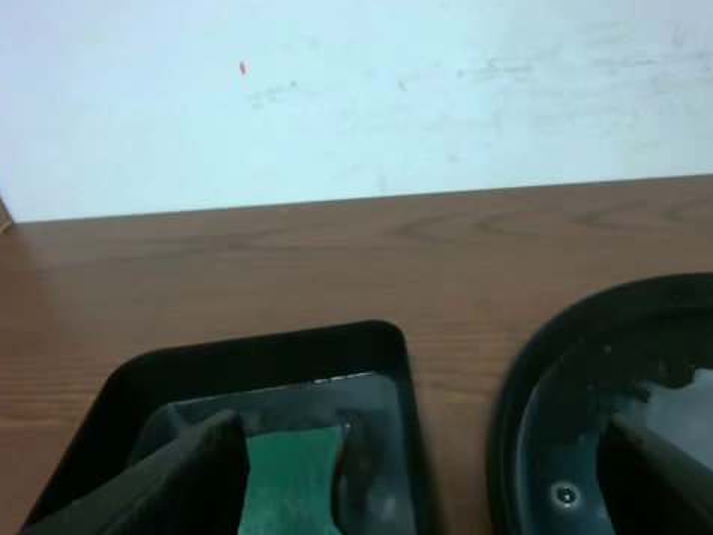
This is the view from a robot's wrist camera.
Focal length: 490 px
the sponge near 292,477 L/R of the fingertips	left
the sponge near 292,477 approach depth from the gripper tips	10.2 cm
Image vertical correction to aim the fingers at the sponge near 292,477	down
